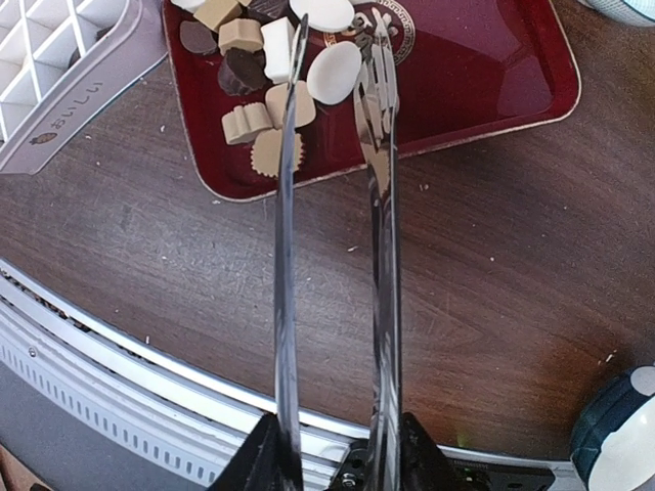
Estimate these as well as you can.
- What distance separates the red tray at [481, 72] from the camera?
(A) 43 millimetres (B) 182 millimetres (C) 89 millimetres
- B
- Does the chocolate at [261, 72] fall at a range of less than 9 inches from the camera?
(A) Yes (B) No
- A
